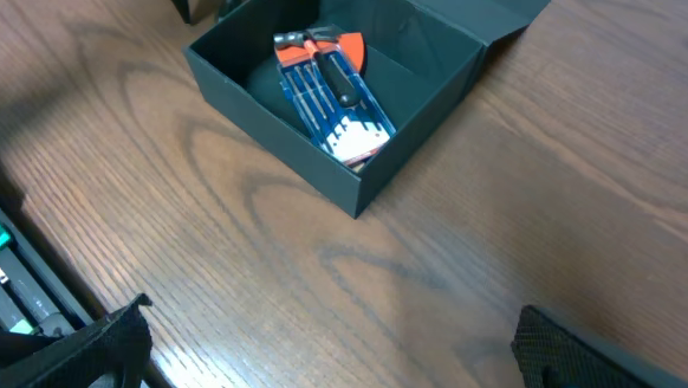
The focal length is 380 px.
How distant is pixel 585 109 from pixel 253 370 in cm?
41.9

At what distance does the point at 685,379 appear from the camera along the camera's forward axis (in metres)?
0.305

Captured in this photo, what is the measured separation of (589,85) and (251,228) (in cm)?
39.7

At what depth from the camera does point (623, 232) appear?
357mm

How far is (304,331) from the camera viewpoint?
11.98 inches

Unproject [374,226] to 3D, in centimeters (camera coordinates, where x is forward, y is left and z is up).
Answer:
(34.7, -2.7, -2.9)

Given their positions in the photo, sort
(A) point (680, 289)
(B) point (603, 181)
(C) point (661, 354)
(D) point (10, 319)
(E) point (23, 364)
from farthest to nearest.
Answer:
(B) point (603, 181)
(A) point (680, 289)
(C) point (661, 354)
(D) point (10, 319)
(E) point (23, 364)

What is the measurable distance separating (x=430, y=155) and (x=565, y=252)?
0.148 metres

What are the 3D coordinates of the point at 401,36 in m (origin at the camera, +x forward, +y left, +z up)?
(0.392, -0.058, 0.160)

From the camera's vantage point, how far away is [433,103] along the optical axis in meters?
0.322

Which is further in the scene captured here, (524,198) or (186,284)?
(524,198)

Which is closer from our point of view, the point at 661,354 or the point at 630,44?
the point at 661,354

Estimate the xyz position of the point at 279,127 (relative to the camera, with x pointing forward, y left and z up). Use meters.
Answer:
(0.305, 0.052, 0.053)

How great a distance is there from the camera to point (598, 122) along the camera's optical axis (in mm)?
412

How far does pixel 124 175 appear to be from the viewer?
35.5 centimetres

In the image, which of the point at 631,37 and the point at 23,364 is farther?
the point at 631,37

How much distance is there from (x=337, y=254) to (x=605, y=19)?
44.8cm

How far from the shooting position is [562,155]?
39.1 centimetres

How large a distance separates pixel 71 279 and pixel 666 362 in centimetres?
48.8

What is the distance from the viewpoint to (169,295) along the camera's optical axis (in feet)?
1.020

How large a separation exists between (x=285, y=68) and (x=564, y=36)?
33.7 cm

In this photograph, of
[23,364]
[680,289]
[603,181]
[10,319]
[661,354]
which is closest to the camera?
[23,364]

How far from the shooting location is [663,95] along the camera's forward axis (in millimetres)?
433
